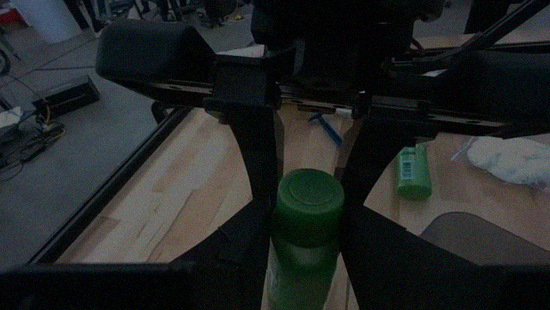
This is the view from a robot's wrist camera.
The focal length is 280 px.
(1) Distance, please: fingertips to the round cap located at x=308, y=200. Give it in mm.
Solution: Close to 18 mm.
